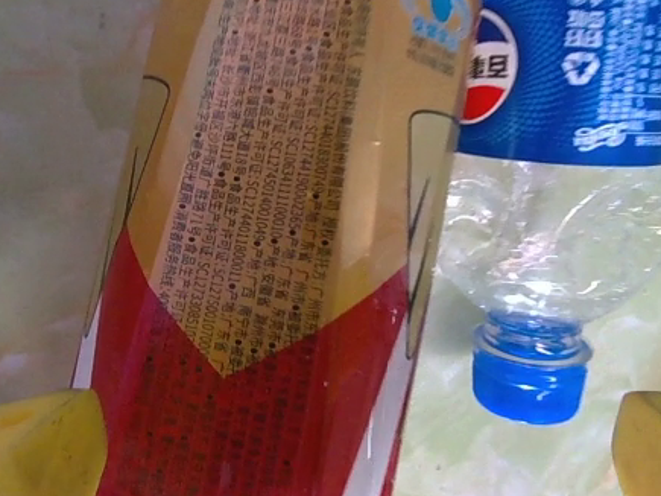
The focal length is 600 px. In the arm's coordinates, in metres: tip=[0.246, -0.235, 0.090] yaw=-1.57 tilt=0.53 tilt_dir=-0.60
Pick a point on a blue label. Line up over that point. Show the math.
Blue label: at (567, 82)
Spot straight below the gripper: (352, 376)
Error right in the image ≈ 0.052 m
Error up in the image ≈ 0.051 m
Image right, in the arm's axes = (cos(yaw), sin(yaw)) = (cos(-1.57), sin(-1.57)) = (0.001, -1.000)
Image up, in the arm's axes = (-sin(yaw), cos(yaw)) = (1.000, 0.001)
Move = error right * image right + error up * image up = 0.052 * (0.001, -1.000) + 0.051 * (1.000, 0.001) = (0.051, -0.052) m
New position = tip + move = (0.246, -0.235) + (0.051, -0.052) = (0.297, -0.287) m
Distance to move = sqrt(0.051^2 + (-0.052)^2) = 0.073 m
Lined up already (within 0.02 m)? 0.073 >= 0.02, so no
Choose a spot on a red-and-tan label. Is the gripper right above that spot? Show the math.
Red-and-tan label: at (275, 242)
Spot straight below the gripper: (352, 376)
Error right in the image ≈ -0.012 m
Error up in the image ≈ 0.022 m
Image right, in the arm's axes = (cos(yaw), sin(yaw)) = (cos(-1.57), sin(-1.57)) = (0.001, -1.000)
Image up, in the arm's axes = (-sin(yaw), cos(yaw)) = (1.000, 0.001)
Move = error right * image right + error up * image up = -0.012 * (0.001, -1.000) + 0.022 * (1.000, 0.001) = (0.022, 0.012) m
New position = tip + move = (0.246, -0.235) + (0.022, 0.012) = (0.268, -0.223) m
Distance to move = sqrt(0.022^2 + 0.012^2) = 0.025 m
Lined up (within 0.02 m)? 0.025 >= 0.02, so no
